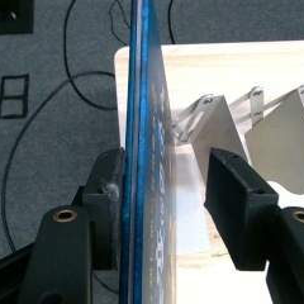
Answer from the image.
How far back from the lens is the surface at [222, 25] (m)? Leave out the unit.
1.333
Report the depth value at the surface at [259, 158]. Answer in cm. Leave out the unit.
37.1
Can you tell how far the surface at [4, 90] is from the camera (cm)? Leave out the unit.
110.1
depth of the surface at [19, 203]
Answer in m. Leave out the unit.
0.972
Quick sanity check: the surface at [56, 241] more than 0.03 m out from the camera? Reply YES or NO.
YES
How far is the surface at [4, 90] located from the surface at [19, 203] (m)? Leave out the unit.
0.472
